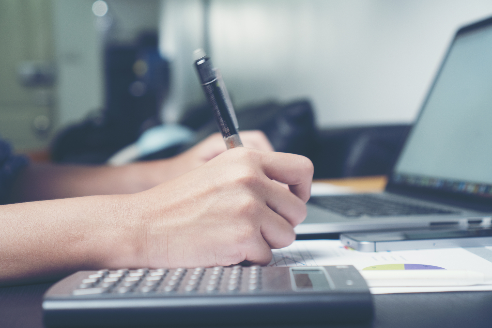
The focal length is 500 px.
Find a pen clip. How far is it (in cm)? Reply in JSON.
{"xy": [226, 97], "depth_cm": 28.4}
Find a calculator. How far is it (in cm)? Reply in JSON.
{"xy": [210, 297], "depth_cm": 20.7}
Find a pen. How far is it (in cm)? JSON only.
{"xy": [217, 99], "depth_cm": 28.1}
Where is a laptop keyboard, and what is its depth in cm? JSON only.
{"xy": [373, 206], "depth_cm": 39.6}
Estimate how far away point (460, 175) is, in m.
0.41
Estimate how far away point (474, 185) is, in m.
0.39
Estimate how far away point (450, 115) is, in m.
0.44
